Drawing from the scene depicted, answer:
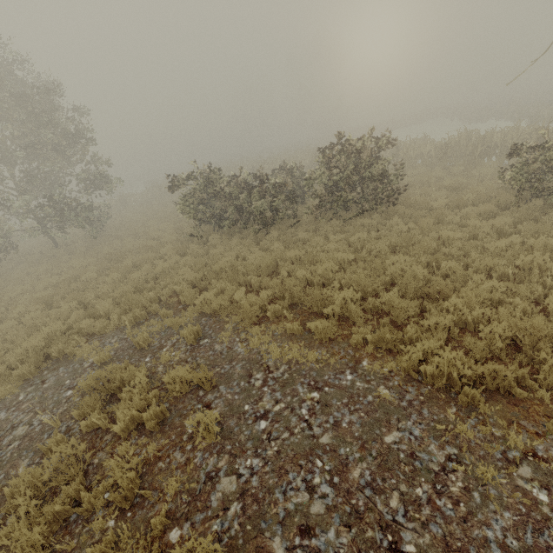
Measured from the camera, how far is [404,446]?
4.03 m

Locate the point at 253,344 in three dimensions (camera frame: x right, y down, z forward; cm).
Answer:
(-55, 162, 663)

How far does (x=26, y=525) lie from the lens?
406 cm

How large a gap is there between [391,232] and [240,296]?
5812mm

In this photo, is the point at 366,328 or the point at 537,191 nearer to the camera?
the point at 366,328

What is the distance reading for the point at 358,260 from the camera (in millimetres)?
8602

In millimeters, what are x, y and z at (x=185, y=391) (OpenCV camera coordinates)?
(-1905, 2413, 5839)

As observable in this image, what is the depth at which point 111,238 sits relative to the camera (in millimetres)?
18767

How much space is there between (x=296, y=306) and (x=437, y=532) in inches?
204

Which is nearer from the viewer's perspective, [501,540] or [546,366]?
[501,540]

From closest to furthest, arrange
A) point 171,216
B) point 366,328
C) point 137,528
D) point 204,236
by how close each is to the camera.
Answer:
point 137,528
point 366,328
point 204,236
point 171,216

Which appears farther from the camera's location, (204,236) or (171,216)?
(171,216)

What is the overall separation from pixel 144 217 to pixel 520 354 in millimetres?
22775

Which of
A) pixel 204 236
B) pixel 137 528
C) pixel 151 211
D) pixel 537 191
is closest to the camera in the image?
pixel 137 528

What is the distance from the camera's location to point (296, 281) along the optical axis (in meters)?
8.33

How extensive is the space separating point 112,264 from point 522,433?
15132 mm

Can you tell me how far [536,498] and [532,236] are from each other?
7032mm

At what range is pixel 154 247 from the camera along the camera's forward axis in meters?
13.9

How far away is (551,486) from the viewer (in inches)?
130

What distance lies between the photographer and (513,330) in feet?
15.8
